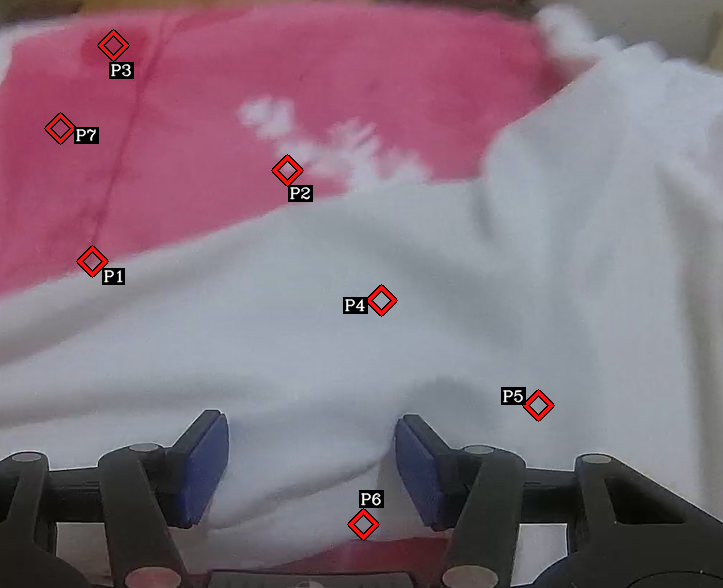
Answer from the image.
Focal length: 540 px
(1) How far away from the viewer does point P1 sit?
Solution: ~17 centimetres.
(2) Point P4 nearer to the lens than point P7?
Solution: Yes.
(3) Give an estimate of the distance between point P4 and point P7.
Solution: ~16 centimetres.
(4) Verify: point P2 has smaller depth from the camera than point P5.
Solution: No.
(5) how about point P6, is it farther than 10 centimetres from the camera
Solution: Yes.
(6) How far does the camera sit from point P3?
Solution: ~23 centimetres.
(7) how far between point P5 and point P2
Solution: ~13 centimetres.
